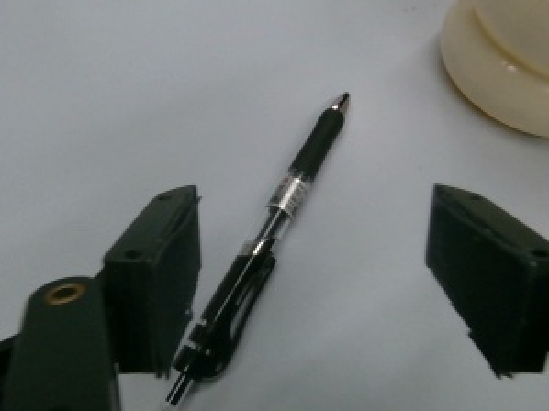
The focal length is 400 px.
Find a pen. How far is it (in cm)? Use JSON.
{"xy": [204, 353], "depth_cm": 12.8}
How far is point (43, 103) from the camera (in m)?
0.184
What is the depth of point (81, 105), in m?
0.185
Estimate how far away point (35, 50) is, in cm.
20.0
